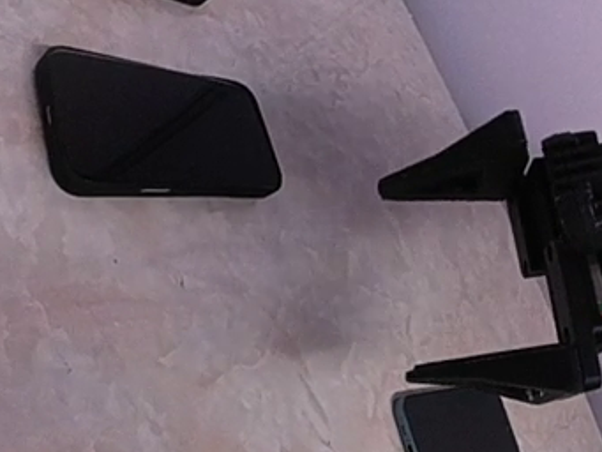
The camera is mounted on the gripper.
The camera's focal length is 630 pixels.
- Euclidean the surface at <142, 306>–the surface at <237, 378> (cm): 5.8
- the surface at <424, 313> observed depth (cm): 45.9
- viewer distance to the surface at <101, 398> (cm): 23.0
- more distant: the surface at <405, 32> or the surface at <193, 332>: surface at <405, 32>
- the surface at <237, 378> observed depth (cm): 28.8
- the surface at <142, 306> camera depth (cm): 26.6
